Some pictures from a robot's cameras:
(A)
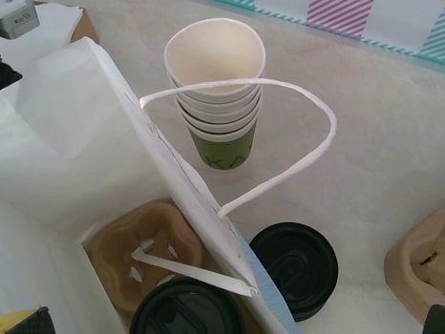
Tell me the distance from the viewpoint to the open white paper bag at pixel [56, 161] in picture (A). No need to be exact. about 11 inches
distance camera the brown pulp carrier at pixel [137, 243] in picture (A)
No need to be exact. about 17 inches
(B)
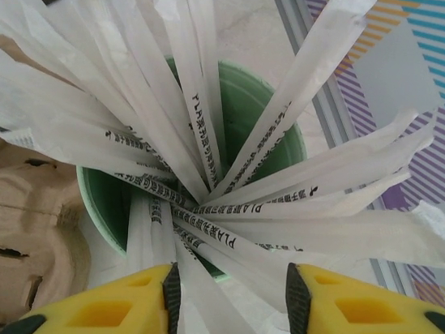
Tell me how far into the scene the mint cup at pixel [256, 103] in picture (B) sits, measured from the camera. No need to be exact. about 7 inches
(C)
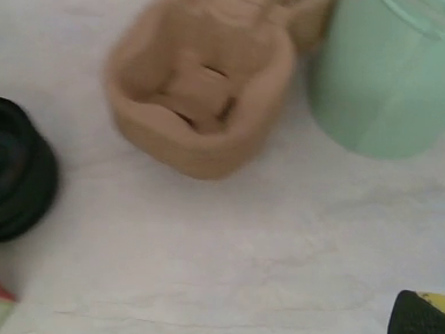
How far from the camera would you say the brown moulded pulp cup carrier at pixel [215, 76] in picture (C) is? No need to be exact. about 12 inches
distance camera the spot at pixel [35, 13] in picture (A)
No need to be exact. about 15 inches
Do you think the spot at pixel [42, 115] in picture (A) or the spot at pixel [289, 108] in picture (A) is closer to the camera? the spot at pixel [42, 115] in picture (A)
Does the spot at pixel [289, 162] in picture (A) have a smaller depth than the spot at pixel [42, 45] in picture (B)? no
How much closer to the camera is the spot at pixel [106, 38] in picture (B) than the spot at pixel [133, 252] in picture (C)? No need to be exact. 9 inches
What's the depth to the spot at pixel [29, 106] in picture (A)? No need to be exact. about 9 inches
